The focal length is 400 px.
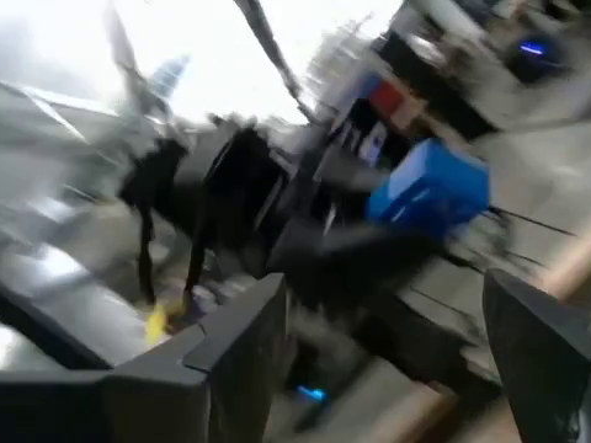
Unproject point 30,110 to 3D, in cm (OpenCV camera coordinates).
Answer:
(-180.7, -76.3, 290.1)

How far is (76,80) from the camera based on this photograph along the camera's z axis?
305.7cm

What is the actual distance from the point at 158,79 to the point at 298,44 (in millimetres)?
1285

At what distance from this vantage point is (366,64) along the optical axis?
3825 millimetres

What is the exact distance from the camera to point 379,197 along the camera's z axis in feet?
0.648

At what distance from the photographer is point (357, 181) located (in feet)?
0.731

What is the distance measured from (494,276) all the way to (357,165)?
0.143 meters

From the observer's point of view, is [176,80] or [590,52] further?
[590,52]

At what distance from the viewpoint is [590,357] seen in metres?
0.059

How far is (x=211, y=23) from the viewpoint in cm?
338.1

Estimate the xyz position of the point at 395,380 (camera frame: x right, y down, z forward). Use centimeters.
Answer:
(23.2, 36.8, 89.4)

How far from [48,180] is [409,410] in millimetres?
3229

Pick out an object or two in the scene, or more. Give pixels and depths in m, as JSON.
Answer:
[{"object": "blue block", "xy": [432, 191], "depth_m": 0.170}]

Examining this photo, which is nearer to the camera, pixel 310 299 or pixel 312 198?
pixel 310 299

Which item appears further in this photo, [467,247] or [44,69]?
[44,69]

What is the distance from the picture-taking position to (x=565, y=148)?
286.3 cm

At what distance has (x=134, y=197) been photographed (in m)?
0.285

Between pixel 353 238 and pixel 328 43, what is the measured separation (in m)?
3.940
